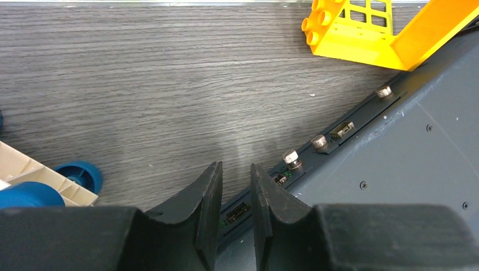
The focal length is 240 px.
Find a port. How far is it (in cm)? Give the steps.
Pixel: (243, 207)
Opposite edges: (228, 219), (247, 204)
Size in the image = √((247 - 228)² + (219 - 204)²) = 24 px
True size ≈ 1.6 cm
Distance from the camera = focal length × true size / size in the image = 240 × 1.6 / 24 = 16.0 cm
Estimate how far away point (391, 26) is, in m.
0.210
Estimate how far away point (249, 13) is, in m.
0.178
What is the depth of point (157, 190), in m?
0.162
